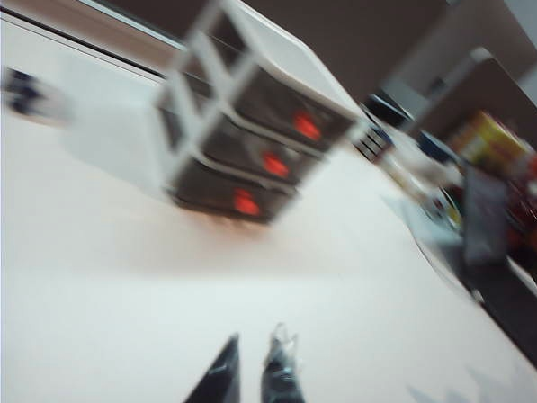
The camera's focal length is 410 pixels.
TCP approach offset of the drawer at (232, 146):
28cm
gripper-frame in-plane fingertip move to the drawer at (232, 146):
5cm to the left; 7cm down
